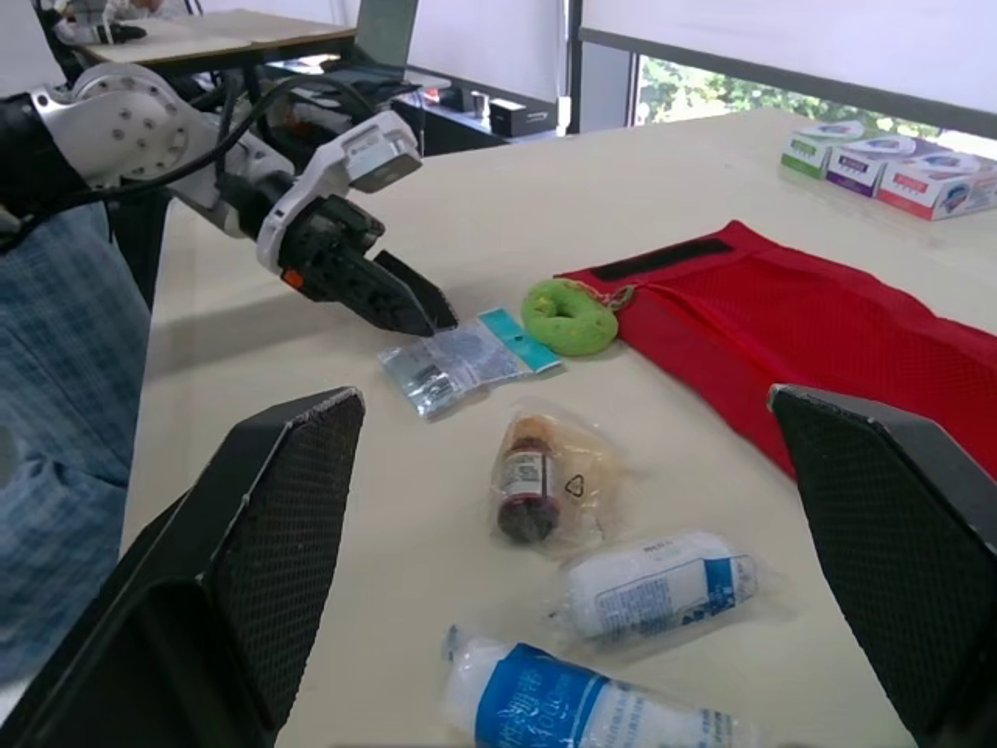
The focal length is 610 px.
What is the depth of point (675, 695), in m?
0.21
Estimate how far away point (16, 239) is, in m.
0.34
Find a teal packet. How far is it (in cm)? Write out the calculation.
Position in the image: (486, 351)
Edge pixels: (398, 387), (529, 335)
Apparent size = √((529 − 398)² + (387 − 335)²) = 141 px
Actual size ≈ 8.9 cm
Depth = focal length × actual size / apparent size = 610 × 8.9 / 141 = 38.5 cm
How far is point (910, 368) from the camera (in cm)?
33.8
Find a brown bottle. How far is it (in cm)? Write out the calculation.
Position in the image: (527, 476)
Edge pixels: (500, 479), (556, 479)
Apparent size = 556 − 500 = 56 px
Actual size ≈ 2.5 cm
Depth = focal length × actual size / apparent size = 610 × 2.5 / 56 = 27.2 cm
